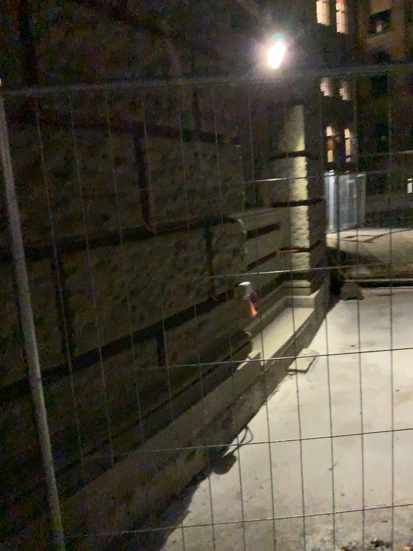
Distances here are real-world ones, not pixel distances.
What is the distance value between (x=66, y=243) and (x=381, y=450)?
214 centimetres

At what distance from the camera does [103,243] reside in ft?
7.04

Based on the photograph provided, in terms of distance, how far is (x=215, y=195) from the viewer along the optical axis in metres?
2.90

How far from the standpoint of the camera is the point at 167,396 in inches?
72.5

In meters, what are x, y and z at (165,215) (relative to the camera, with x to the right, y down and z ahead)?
(-0.21, -0.29, 2.44)

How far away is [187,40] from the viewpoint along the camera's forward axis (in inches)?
104

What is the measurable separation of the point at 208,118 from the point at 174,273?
106 cm

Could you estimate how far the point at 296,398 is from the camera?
2.42 meters

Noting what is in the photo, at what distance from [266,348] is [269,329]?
42cm

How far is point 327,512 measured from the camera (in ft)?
7.39

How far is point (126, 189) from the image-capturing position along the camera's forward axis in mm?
2100

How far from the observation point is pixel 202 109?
9.27ft

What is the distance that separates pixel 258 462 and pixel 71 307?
1.48 meters

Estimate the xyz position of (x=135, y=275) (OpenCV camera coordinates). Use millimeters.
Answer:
(-346, 30, 2264)

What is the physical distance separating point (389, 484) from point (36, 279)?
6.78ft

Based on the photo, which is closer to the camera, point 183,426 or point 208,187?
point 183,426

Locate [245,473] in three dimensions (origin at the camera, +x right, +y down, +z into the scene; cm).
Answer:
(22, 113, 253)

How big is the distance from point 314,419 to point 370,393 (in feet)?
1.62

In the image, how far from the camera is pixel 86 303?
192 centimetres
